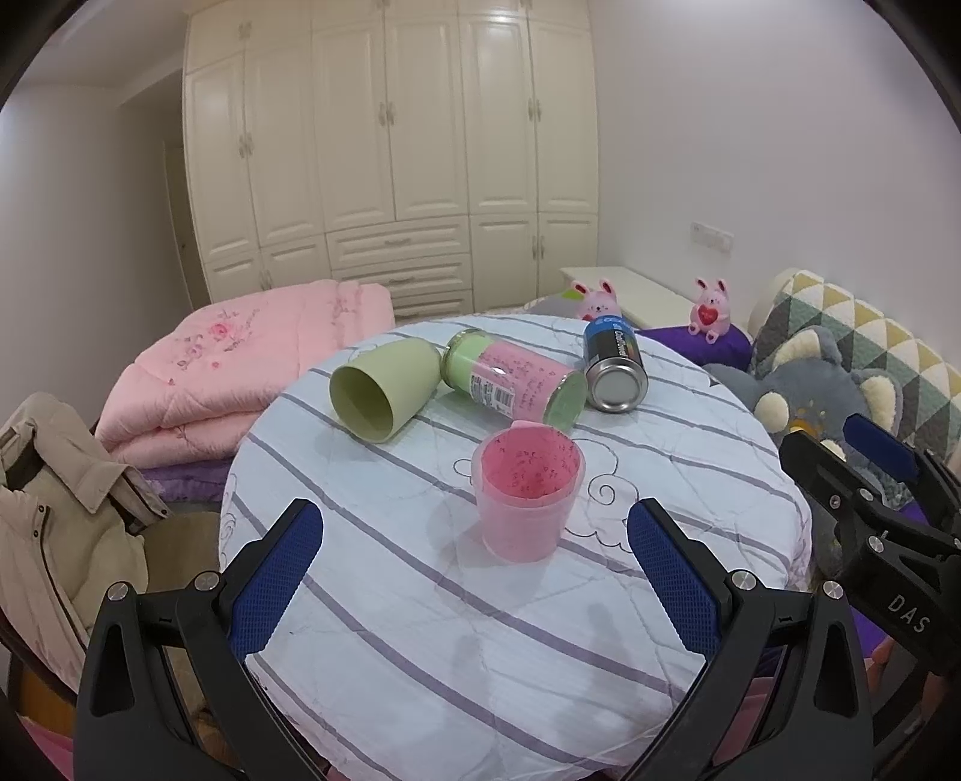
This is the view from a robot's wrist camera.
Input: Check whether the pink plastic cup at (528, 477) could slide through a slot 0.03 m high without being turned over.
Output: No
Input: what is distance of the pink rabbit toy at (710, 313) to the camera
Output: The camera is 0.781 m from the pink rabbit toy at (710, 313).
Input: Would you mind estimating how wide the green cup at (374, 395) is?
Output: I'd say 0.074 m.
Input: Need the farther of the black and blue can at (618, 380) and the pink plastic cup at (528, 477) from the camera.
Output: My answer is the black and blue can.
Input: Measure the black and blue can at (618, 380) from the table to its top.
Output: It stands 0.060 m high.
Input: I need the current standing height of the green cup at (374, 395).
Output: It stands 0.070 m high.
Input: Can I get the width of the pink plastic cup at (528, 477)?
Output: 0.060 m
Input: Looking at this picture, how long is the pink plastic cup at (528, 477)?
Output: That's around 0.088 m.
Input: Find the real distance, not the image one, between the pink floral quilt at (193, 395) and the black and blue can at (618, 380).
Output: Roughly 0.911 m in a straight line.
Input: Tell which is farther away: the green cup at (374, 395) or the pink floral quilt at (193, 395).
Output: My answer is the pink floral quilt.
